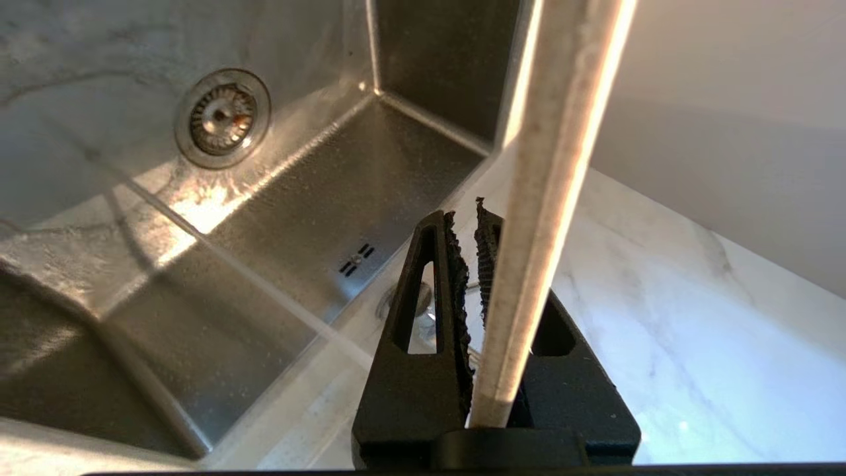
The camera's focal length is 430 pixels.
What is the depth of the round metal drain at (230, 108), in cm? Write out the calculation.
Real size ≈ 11.3 cm
Edges: (192, 161), (254, 75)
Size in pixels = √((254 − 192)² + (161 − 75)²) = 106 px
Distance from the camera = focal length × real size ÷ size in pixels = 430 × 11.3 ÷ 106 = 45.8 cm
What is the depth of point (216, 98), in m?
0.440
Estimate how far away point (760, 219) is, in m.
0.598
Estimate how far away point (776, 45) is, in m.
0.463
